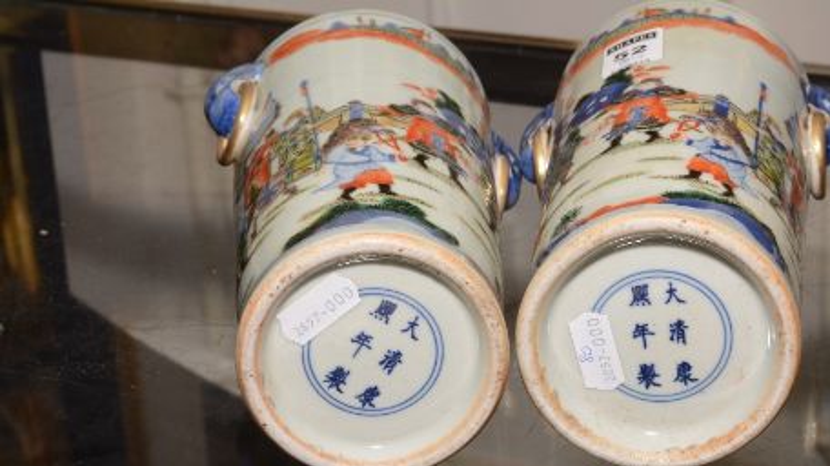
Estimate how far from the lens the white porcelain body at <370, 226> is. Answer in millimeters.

1045 mm

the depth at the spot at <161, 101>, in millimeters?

1391 mm

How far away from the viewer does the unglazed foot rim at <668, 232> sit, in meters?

1.043 m

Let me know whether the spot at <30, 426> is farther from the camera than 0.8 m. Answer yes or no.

Yes

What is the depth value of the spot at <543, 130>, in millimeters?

1148 mm

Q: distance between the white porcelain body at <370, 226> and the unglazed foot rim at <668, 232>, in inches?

4.1 in

